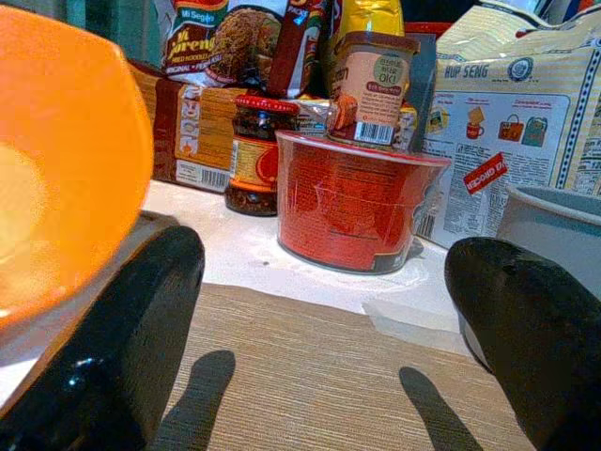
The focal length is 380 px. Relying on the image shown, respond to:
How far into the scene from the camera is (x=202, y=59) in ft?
1.26

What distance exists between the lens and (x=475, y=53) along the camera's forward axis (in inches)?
12.44

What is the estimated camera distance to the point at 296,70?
0.37m

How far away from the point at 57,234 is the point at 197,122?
0.788 ft

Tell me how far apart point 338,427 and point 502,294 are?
7.4 cm

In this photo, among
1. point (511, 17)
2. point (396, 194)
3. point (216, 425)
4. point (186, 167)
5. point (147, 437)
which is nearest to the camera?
point (147, 437)

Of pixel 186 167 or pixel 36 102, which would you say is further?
pixel 186 167

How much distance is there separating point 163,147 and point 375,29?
0.794ft

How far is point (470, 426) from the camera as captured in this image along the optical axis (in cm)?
13.2

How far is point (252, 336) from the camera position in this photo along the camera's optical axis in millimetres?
163

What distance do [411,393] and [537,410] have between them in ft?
0.26

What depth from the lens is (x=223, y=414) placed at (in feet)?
0.39

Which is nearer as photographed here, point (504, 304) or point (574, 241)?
point (504, 304)

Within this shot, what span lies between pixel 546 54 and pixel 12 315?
1.060 ft

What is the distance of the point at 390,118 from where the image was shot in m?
0.28

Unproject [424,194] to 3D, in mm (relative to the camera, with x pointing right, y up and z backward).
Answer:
(81, 17, -251)

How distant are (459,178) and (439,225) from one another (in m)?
0.05

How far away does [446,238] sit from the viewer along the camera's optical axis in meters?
0.34

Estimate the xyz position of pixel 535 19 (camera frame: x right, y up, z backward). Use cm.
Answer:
(19.7, 16.9, -32.1)

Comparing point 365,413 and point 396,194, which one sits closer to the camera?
point 365,413

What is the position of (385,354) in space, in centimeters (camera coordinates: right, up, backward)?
(3.6, -5.9, -16.6)

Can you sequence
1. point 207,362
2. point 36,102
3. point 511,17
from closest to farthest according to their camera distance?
point 207,362 < point 36,102 < point 511,17

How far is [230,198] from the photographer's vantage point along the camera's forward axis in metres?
0.35
